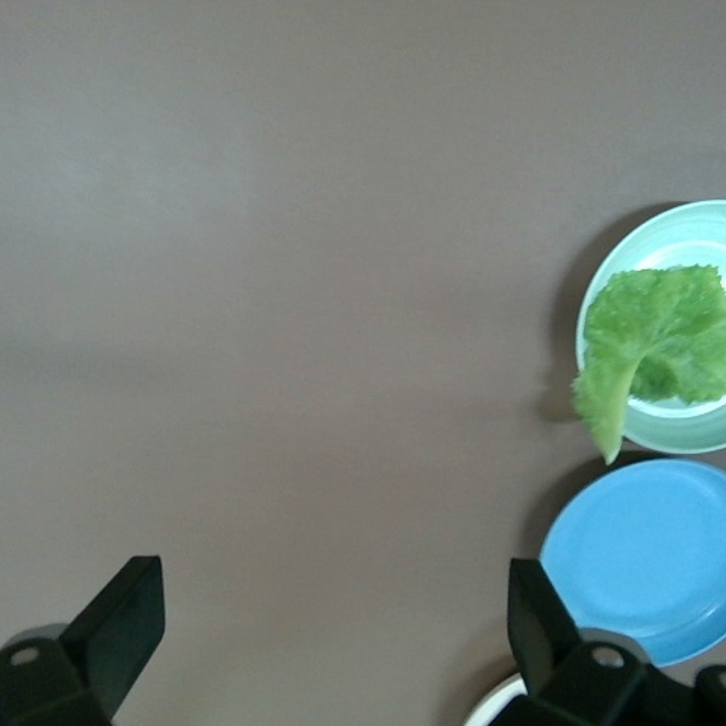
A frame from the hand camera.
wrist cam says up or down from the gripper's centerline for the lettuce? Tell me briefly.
Needs to go up.
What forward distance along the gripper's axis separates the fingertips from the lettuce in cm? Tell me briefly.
30.2 cm.
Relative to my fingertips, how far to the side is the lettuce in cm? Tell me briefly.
Looks like 24.0 cm to the right.
